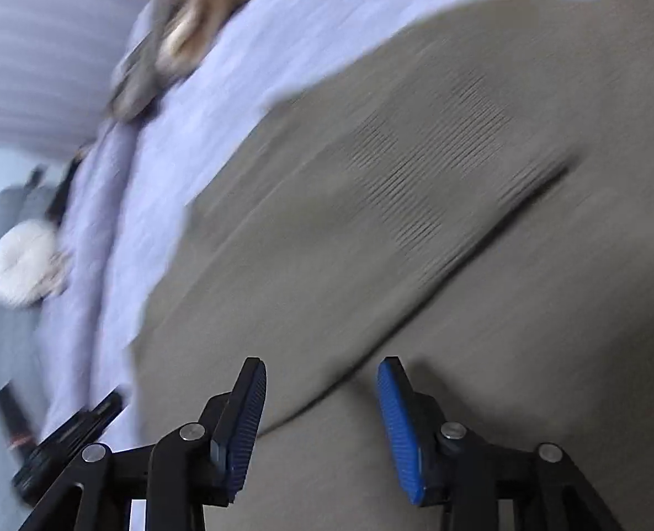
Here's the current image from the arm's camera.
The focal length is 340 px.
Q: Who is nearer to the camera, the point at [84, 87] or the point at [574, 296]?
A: the point at [574, 296]
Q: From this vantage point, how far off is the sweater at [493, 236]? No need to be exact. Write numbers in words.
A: five inches
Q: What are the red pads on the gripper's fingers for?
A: The pads are blue, not red; likely for grip.
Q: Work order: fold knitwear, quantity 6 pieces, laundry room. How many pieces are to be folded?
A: 6 pieces
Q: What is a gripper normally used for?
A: It is used to grasp and hold objects.
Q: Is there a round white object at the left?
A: Yes, there is.
